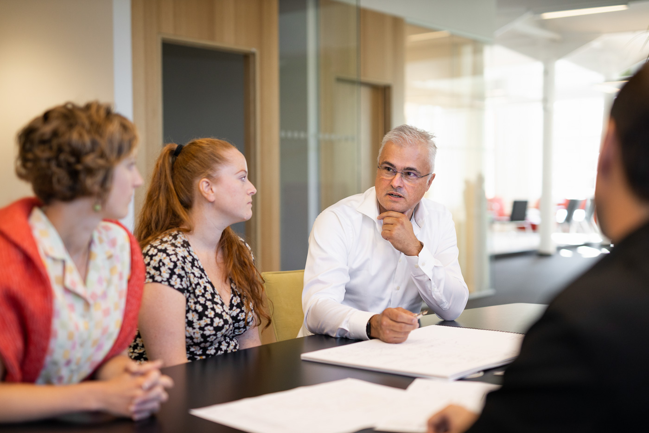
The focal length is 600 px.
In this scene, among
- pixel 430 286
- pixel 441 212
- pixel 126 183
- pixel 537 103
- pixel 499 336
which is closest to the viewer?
pixel 126 183

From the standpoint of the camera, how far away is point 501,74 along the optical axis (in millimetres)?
11258

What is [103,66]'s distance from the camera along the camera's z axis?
3975 mm

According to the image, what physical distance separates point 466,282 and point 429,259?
5340mm

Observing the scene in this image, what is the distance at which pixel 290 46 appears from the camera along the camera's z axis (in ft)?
16.6

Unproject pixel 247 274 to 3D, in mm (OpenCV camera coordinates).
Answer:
(-254, 190, 1992)

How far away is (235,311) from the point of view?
189cm

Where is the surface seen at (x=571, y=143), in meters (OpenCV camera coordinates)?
(4.69, -1.39, 11.48)

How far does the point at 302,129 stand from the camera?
203 inches

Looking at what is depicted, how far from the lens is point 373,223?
2.33 m

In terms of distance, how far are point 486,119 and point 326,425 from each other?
6.67 metres

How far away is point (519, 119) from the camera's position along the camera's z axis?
11.2 metres

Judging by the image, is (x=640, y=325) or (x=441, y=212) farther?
(x=441, y=212)

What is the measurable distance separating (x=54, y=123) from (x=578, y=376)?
870mm

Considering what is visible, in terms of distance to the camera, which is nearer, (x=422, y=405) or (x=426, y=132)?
(x=422, y=405)

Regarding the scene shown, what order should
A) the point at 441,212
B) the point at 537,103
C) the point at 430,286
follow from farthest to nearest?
the point at 537,103 → the point at 441,212 → the point at 430,286

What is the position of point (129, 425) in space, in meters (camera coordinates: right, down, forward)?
(-0.32, 0.35, 1.00)

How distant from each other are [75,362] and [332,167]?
4.25m

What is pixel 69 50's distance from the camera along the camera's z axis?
407 centimetres

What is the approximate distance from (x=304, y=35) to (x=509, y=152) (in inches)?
283

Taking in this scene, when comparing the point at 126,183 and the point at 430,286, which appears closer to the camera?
the point at 126,183

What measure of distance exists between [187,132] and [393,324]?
5.60m

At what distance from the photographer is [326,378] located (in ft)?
4.26
